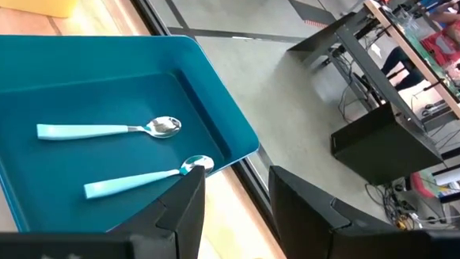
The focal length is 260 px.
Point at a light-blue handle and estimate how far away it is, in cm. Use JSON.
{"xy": [106, 188], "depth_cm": 25.2}
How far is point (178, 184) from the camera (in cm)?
8.5
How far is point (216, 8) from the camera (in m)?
2.365
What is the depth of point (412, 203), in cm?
251.2
